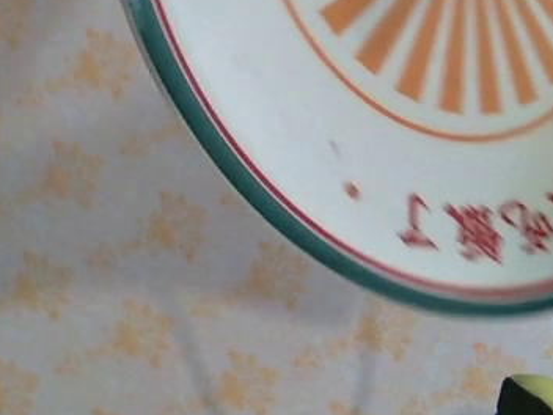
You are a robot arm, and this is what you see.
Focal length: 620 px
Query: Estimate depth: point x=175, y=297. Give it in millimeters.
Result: Roughly 500 millimeters.
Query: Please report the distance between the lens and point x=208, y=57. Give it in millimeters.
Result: Approximately 114 millimeters.
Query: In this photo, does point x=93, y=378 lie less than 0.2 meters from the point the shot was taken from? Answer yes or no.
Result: No.
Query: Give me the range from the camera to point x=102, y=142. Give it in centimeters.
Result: Its depth is about 48.9 centimeters.
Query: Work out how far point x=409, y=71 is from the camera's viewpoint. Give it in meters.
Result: Maybe 0.143 meters.
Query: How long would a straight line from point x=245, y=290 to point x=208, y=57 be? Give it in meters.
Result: Around 0.399 meters.
